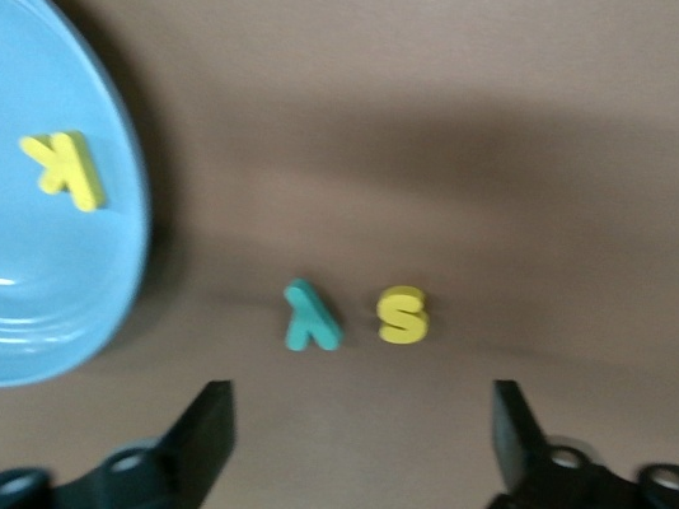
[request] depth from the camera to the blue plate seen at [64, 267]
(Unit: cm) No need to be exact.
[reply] 22 cm
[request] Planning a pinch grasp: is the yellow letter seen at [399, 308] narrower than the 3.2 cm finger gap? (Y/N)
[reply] Y
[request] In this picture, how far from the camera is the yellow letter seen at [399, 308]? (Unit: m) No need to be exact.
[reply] 0.21 m
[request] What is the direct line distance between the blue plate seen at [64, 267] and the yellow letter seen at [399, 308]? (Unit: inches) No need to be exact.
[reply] 6 in
